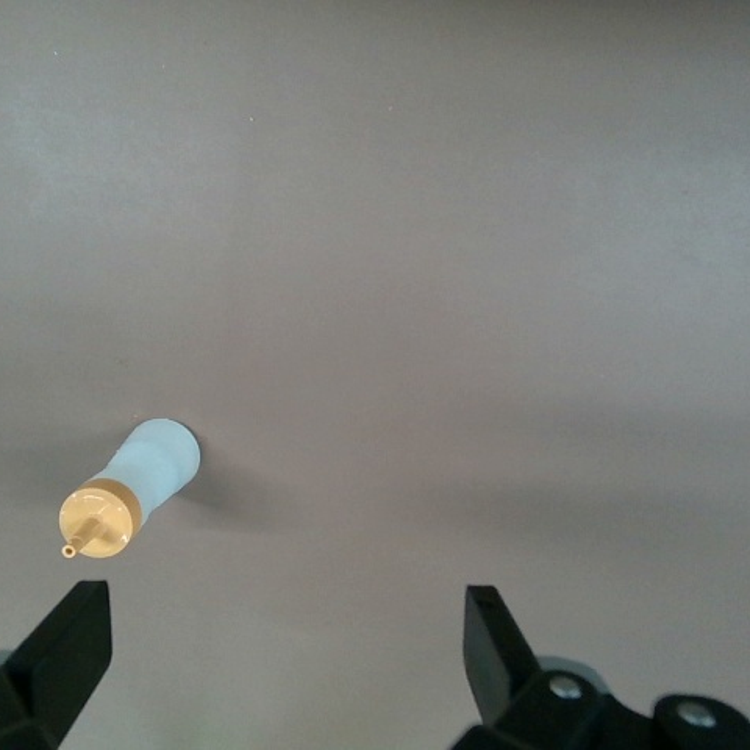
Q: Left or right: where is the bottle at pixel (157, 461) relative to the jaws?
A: left
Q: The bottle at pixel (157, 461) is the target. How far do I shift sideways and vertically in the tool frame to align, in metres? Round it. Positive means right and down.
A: -0.13, 0.05
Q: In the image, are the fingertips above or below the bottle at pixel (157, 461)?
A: below
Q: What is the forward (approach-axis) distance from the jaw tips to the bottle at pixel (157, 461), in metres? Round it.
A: 0.33
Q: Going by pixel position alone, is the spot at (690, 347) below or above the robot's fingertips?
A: above
